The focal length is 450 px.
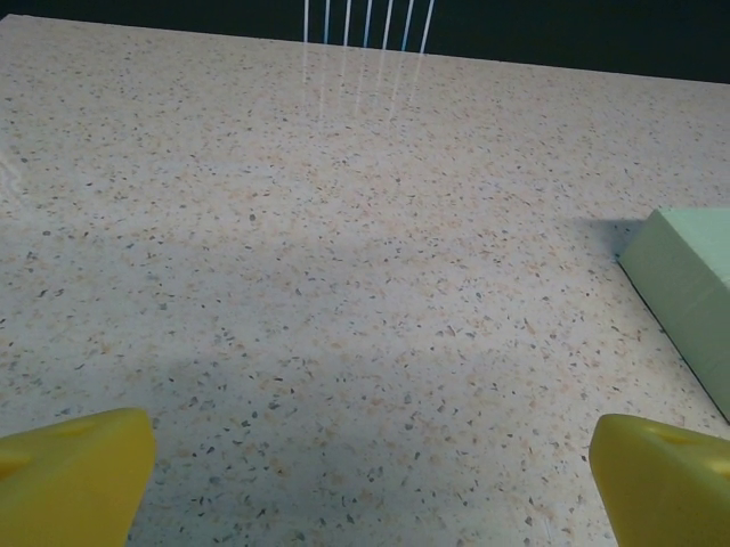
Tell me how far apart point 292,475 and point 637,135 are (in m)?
0.377

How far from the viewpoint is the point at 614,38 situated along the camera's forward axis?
1.409ft

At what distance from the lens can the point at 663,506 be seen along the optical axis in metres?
0.072

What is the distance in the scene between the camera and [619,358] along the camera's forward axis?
0.209 meters

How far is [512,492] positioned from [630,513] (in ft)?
0.294

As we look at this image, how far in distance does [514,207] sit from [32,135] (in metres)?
0.299

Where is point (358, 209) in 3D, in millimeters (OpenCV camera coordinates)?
(-4, -37, 258)

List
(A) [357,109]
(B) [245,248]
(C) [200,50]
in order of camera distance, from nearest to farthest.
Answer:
(B) [245,248]
(A) [357,109]
(C) [200,50]

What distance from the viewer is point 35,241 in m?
0.212

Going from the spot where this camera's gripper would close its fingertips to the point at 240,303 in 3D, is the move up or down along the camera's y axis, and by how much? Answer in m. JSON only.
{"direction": "up", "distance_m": 0.020}

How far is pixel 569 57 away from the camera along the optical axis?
0.440m

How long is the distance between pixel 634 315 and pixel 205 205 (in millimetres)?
236

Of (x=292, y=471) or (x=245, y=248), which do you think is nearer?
(x=292, y=471)

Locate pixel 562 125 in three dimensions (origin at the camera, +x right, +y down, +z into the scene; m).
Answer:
(0.162, -0.120, 0.360)

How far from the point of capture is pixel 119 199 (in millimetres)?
238

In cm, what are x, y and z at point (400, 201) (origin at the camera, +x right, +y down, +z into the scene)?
(2.2, -4.3, 26.8)

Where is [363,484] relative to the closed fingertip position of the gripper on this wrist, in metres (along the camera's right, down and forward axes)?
(-0.002, 0.041, 0.064)

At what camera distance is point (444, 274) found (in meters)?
0.232

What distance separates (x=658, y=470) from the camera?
73 millimetres

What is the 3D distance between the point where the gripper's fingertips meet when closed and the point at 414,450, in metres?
0.084

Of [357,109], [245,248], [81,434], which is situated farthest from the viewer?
[357,109]

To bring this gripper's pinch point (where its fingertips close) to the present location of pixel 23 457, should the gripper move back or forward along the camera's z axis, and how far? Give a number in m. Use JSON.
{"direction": "back", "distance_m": 0.022}

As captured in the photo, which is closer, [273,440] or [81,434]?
[81,434]

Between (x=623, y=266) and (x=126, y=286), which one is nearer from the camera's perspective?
(x=126, y=286)

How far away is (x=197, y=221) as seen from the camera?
23.5 centimetres

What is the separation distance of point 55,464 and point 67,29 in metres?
0.429

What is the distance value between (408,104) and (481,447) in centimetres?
27.0
